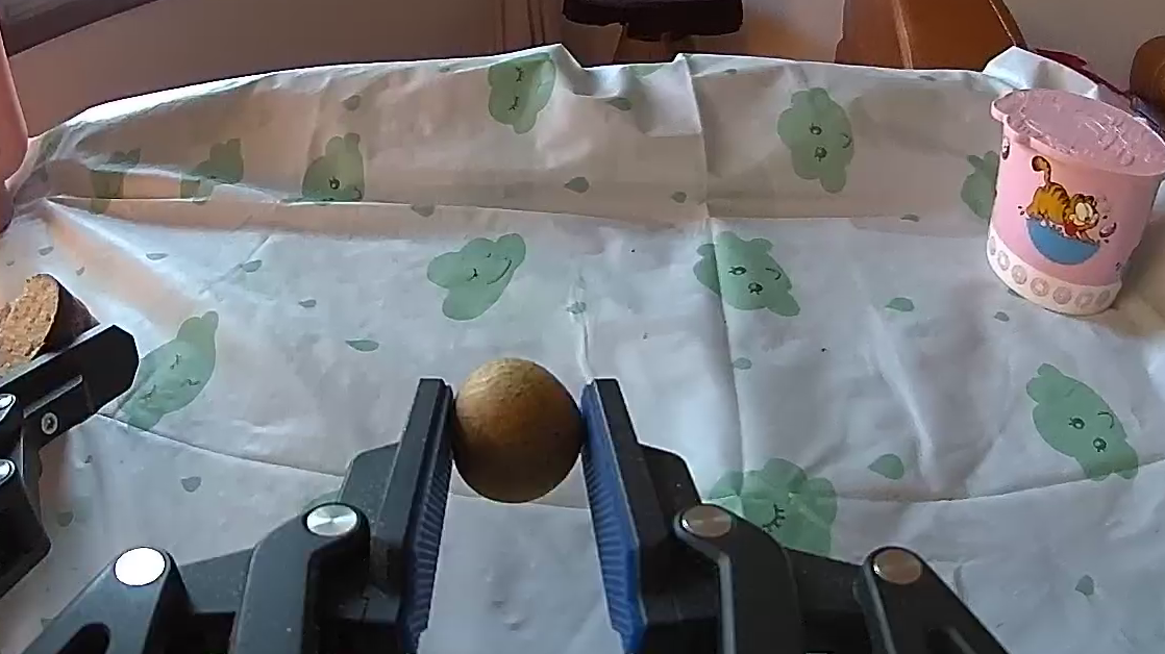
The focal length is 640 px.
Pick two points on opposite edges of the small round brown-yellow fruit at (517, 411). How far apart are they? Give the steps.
Actual span: about 2.7 cm
Edges: (517, 358), (517, 502)
Span in the image = 502 - 358 = 144 px
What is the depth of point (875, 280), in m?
0.26
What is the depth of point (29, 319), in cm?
13.0
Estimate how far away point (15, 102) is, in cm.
37.1
